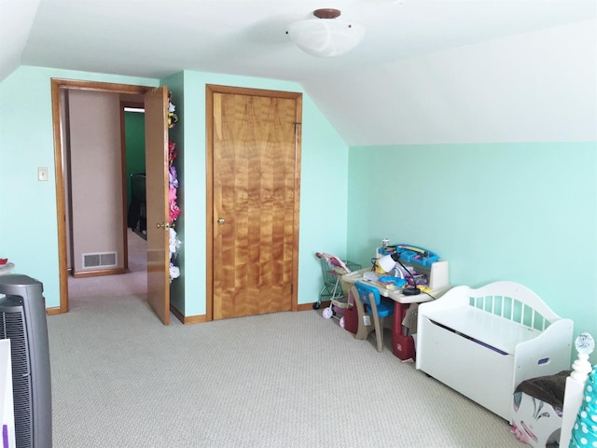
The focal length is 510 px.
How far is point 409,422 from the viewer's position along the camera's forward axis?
2.68m

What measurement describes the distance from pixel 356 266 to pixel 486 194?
155cm

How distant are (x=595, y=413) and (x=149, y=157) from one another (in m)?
3.62

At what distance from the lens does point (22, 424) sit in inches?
58.6

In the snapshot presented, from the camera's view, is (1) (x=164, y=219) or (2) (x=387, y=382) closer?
(2) (x=387, y=382)

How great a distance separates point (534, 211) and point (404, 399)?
1.33m

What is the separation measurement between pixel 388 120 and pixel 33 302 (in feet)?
9.71

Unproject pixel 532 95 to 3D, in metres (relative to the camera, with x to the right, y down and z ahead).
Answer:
(1.25, -0.69, 2.71)

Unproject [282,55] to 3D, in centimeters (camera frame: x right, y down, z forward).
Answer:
(-10, -107, 322)

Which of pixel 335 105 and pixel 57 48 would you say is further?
pixel 335 105

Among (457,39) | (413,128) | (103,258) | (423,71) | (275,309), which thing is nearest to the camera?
(457,39)

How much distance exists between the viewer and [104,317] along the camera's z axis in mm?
4312

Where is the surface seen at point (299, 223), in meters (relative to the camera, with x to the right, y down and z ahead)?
(0.01, 0.00, 4.50)

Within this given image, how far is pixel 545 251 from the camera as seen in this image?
292 centimetres

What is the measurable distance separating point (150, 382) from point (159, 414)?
0.42 m

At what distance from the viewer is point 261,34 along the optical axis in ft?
8.90

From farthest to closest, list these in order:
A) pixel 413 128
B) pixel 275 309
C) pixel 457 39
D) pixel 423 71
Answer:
pixel 275 309, pixel 413 128, pixel 423 71, pixel 457 39

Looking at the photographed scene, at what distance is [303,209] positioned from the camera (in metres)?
4.51

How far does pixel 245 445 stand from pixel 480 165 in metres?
2.22

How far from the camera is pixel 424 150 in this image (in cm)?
377

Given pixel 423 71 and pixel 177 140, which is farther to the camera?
pixel 177 140

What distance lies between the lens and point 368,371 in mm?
3316

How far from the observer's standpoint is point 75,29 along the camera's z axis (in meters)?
2.74
